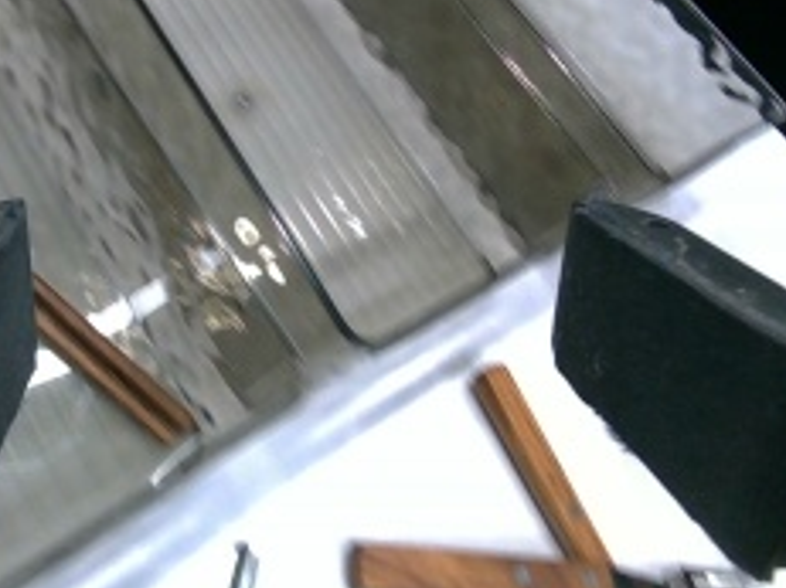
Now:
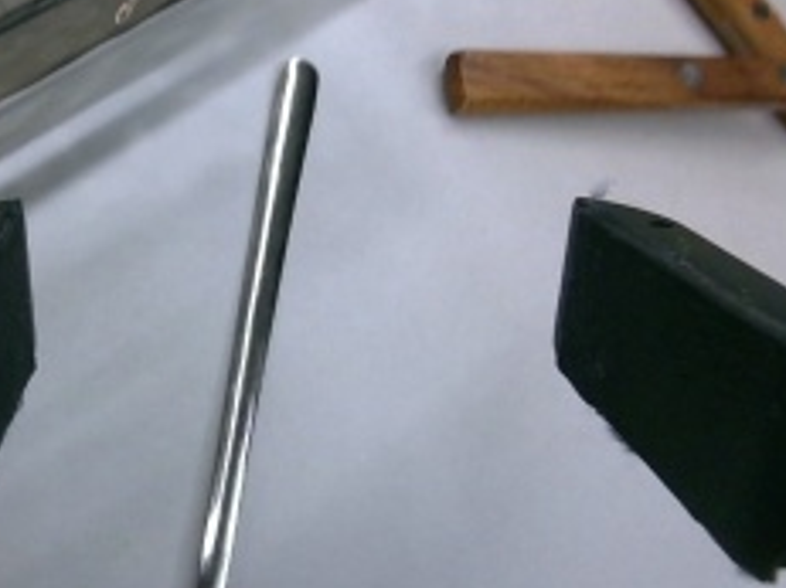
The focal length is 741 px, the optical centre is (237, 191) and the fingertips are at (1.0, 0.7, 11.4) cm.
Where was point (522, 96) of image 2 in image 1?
[404, 587]
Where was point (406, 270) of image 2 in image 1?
out of view
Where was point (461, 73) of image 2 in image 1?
[361, 563]
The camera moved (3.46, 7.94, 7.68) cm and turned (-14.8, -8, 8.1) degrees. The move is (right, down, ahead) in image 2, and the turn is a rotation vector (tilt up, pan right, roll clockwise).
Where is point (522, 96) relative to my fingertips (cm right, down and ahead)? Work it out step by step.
In image 1: (404, 587)
Lens distortion: small
Corrected for the turn = (404, 587) rotated by (14.8, 8, -8.1) degrees = (535, 346)
Shift in y = 346 − 96 = 250 px
Pixels from centre = 346 − 191 = 155 px
Depth = (focal length × move down − pixels from centre × move ahead) / shift = (741 × 7.94 − 155 × 7.68) / 250 = (5883.54 − 1190.4) / 250 = 4693.14 / 250 = 18.8 cm
Right of the camera = (x − centre x) × depth / focal length = (522 − 237) × 18.8 / 741 = 7.2 cm
Down from the camera = (y − centre y) × depth / focal length = (96 − 191) × 18.8 / 741 = -2.4 cm
Offset = (right, down, depth) − fingertips = (7.2, -2.4, 18.8) − (1.0, 0.7, 11.4) = (6.2, -3.1, 7.4) cm
Between the fingers? no
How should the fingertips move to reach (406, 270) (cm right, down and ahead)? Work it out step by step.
In image 1: out of view, so can't triangulate
Depth ≈ 17.3 cm
Right of the camera = (x − centre x) × depth / focal length = (406 − 237) × 17.3 / 741 = 3.9 cm
Down from the camera = (y − centre y) × depth / focal length = (270 − 191) × 17.3 / 741 = 1.8 cm
Offset = (right, down, depth) − fingertips = (3.9, 1.8, 17.3) − (1.0, 0.7, 11.4) = (2.9, 1.1, 5.9) cm
Between the fingers? no
